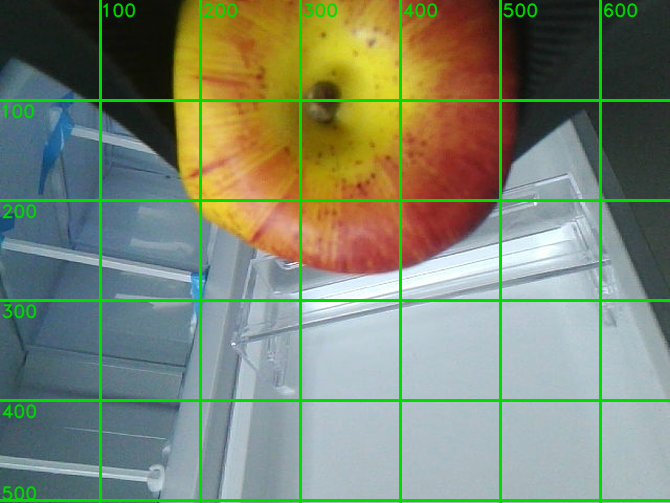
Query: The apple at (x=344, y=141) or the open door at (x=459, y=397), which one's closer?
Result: apple
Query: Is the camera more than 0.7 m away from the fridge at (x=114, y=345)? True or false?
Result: true
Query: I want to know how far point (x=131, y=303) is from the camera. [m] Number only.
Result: 1.074
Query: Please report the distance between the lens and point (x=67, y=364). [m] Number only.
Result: 0.977
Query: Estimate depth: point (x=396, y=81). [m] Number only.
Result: 0.082
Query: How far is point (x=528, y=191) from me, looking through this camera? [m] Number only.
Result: 0.378
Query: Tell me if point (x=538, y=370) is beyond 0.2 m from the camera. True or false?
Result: true
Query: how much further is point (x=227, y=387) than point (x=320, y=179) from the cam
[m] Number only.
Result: 0.397
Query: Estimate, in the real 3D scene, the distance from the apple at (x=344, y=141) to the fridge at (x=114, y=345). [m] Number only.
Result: 1.038
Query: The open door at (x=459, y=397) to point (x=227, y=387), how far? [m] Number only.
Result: 0.217
